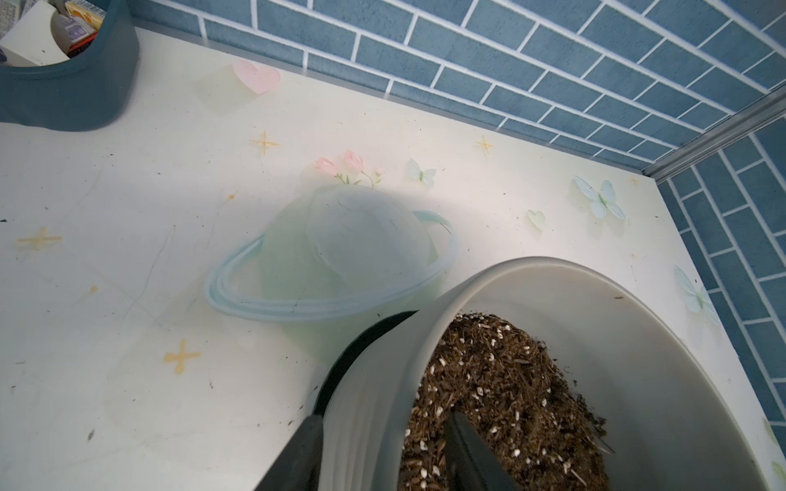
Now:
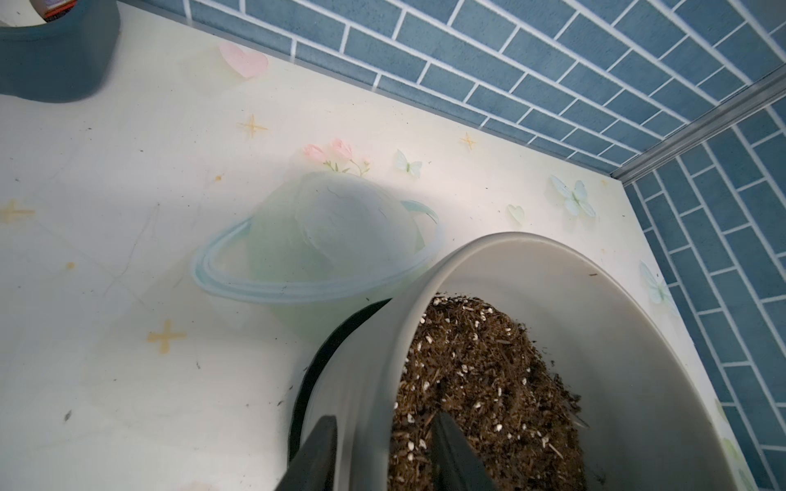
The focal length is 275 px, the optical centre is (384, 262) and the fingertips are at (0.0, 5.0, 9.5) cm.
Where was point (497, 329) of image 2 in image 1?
[515, 348]
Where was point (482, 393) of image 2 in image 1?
[498, 416]
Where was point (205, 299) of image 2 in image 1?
[218, 318]
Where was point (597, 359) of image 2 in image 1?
[624, 381]
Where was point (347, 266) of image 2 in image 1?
[358, 282]
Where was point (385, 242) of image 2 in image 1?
[397, 255]
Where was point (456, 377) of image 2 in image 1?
[471, 400]
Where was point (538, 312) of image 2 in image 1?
[559, 331]
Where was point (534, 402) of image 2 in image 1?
[555, 425]
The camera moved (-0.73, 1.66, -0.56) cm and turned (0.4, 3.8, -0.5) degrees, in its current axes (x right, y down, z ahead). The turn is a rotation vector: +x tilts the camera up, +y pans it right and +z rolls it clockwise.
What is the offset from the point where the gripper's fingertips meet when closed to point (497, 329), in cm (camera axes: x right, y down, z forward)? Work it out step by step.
Match in image 1: (515, 348)
Lens distortion: small, but non-square pixels can throw off triangulation
Estimated depth ≈ 19.8 cm
Right of the camera ≈ 8.1 cm
Down from the camera ≈ 4.5 cm
Offset = (right, down, depth) - fingertips = (8.1, 4.5, 19.8) - (0.0, 5.0, 9.5) = (8.1, -0.5, 10.3) cm
If I closed now, would that point be between the fingertips? no
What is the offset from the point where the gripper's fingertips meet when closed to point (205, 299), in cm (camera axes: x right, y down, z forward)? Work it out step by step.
Match in image 1: (218, 318)
Lens distortion: small
Corrected for the turn = (218, 318) rotated by (-0.4, -3.8, 0.5) degrees = (191, 321)
Disparity in y = 321 - 299 = 22 px
Pixels from centre = 321 - 262 = 59 px
Depth = (focal length × move down - pixels from centre × move ahead) / disparity = (275 × 1.66 - 59 × (-0.56)) / 22 = (456.5 - (-33.04)) / 22 = 489.54 / 22 = 22.3 cm
Right of the camera ≈ -14.5 cm
Down from the camera ≈ 2.7 cm
Offset = (right, down, depth) - fingertips = (-14.5, 2.7, 22.3) - (0.0, 5.0, 9.5) = (-14.5, -2.3, 12.8) cm
If I closed now, would that point be between the fingertips? no
